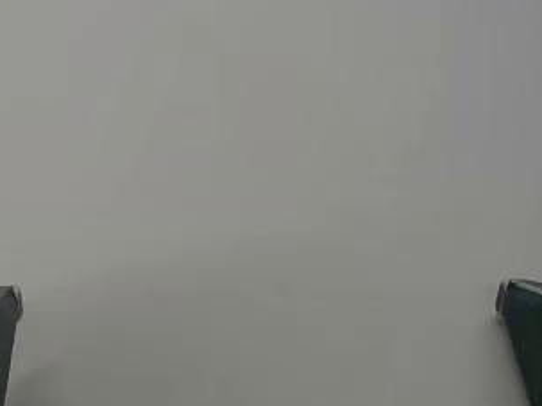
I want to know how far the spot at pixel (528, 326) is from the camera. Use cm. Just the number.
9.2
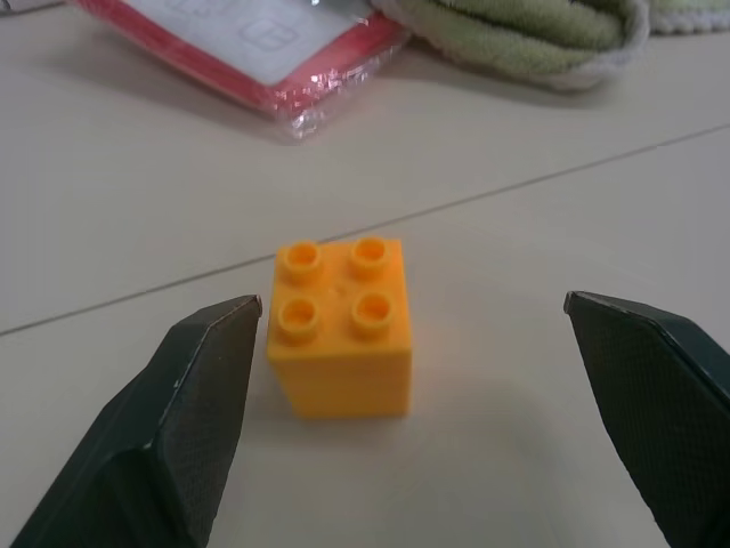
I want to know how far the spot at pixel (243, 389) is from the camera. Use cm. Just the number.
8.7
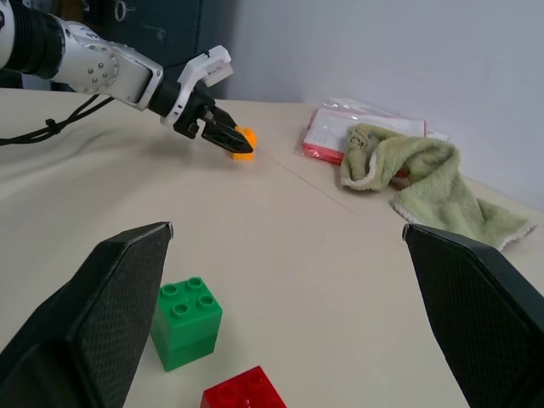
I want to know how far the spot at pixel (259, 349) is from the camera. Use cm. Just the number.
21.6
